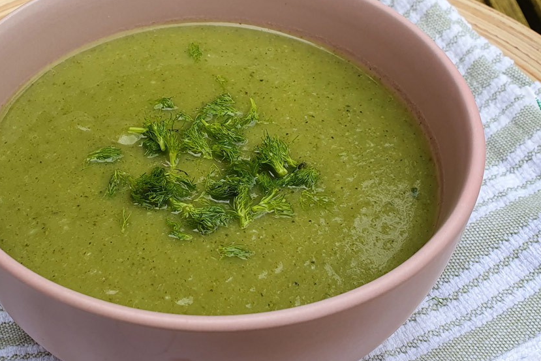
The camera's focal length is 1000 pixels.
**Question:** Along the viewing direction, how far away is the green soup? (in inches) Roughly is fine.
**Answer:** 11 inches

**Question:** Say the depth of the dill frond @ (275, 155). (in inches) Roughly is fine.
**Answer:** 11 inches

